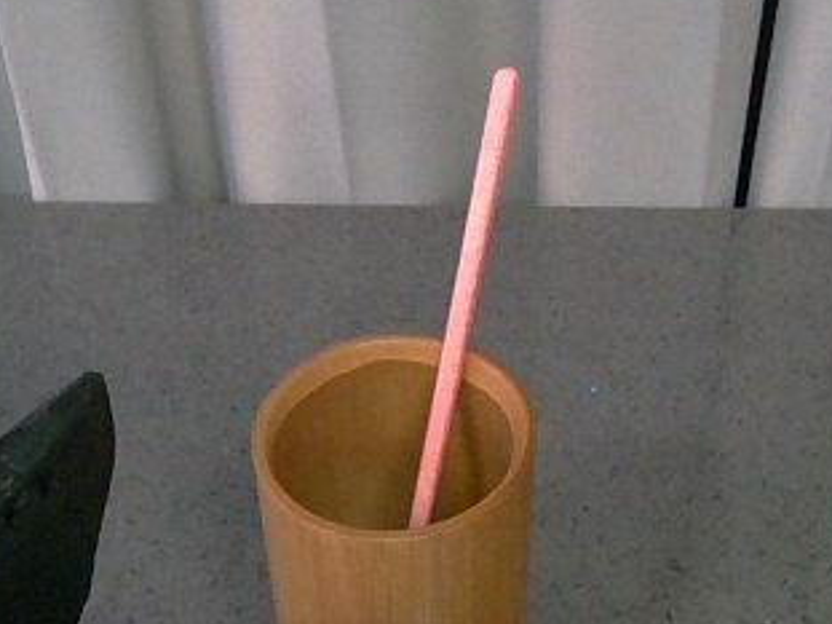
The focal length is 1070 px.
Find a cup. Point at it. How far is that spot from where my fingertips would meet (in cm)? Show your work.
Where the fingertips would meet: pixel (526, 405), depth: about 10.0 cm
Cup: pixel (402, 622), depth: about 28.8 cm
Ahead = object depth - fingertip depth = 28.8 - 10.0 = 18.8 cm
Right of the fingertips: about -1.9 cm
Down from the fingertips: about 10.1 cm
Distance = sqrt(ahead^2 + right^2 + down^2) = sqrt(18.8^2 + (-1.9)^2 + 10.1^2) = 21.4 cm
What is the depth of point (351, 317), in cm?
56.0
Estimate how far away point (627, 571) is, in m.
0.415
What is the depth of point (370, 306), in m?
0.567
